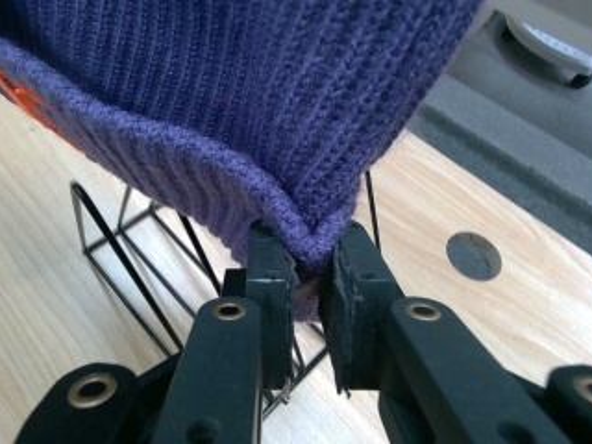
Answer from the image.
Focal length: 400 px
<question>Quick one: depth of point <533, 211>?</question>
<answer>It's about 46.2 in away.</answer>
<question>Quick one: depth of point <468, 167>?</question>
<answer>It's about 48.9 in away.</answer>
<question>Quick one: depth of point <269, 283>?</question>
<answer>It's about 2.7 in away.</answer>
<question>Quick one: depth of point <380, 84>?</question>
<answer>It's about 2.7 in away.</answer>
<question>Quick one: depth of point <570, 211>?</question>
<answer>It's about 46.7 in away.</answer>
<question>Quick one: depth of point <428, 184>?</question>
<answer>It's about 16.0 in away.</answer>
